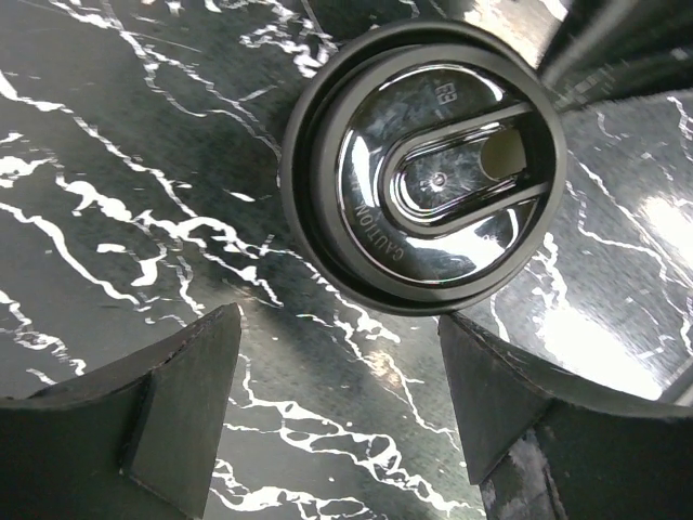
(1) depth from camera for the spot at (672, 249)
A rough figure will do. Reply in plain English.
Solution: Judging by eye, the spot at (672, 249) is 26 cm from the camera.
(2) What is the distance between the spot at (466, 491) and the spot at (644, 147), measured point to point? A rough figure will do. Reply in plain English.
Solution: The segment joining the spot at (466, 491) and the spot at (644, 147) has a length of 24 cm.
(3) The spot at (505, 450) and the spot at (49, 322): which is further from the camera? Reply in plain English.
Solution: Comparing the spot at (49, 322) and the spot at (505, 450), the more distant object is the spot at (49, 322).
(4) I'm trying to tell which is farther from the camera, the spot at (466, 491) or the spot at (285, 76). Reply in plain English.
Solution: Comparing how far the spot at (466, 491) and the spot at (285, 76) are from the camera, the farther is the spot at (466, 491).
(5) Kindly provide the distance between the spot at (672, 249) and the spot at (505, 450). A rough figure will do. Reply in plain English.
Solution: The segment joining the spot at (672, 249) and the spot at (505, 450) has a length of 24 cm.
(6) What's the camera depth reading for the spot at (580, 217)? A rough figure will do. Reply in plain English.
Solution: The spot at (580, 217) is at a depth of 24 cm.
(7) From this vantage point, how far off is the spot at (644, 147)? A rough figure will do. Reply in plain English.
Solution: The spot at (644, 147) is at a depth of 24 cm.
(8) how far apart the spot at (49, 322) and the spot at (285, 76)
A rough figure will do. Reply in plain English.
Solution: A string stretched from the spot at (49, 322) to the spot at (285, 76) would measure 17 cm.
